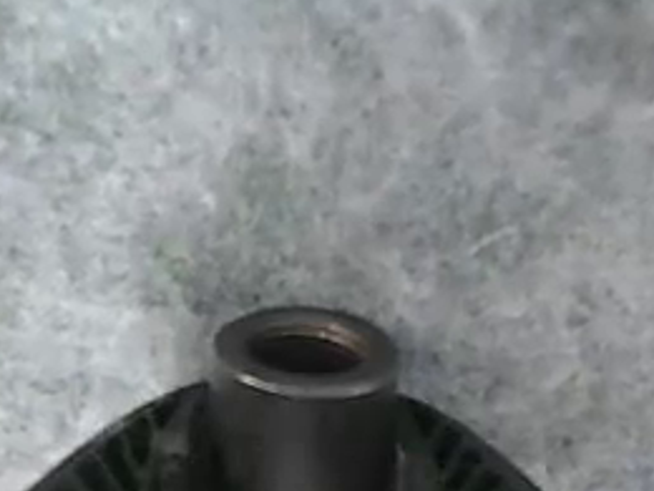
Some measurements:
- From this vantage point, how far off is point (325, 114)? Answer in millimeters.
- about 113mm
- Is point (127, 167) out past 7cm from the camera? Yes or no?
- yes
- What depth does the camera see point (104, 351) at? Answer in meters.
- about 0.122m
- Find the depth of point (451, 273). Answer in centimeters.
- about 11.7cm
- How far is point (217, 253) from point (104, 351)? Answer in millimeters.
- about 17mm
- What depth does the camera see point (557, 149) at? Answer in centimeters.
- about 11.3cm
